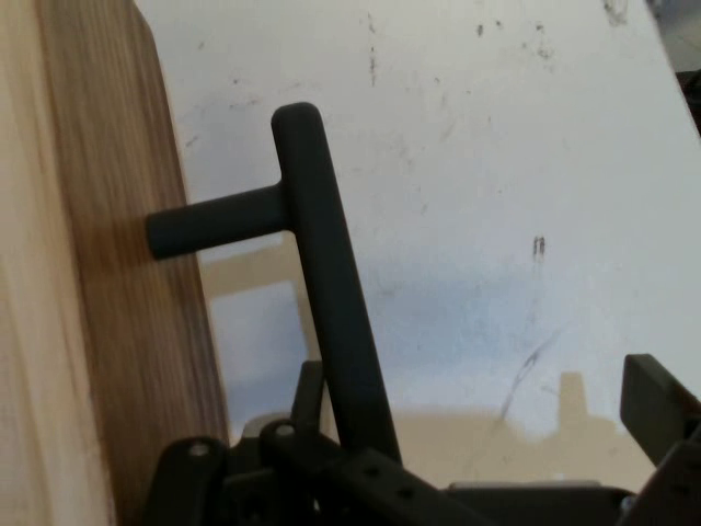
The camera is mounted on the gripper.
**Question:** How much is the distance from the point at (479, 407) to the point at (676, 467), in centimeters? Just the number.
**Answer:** 13.2

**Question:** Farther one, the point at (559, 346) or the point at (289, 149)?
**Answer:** point at (559, 346)

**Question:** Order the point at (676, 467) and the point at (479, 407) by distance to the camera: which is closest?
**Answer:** point at (676, 467)

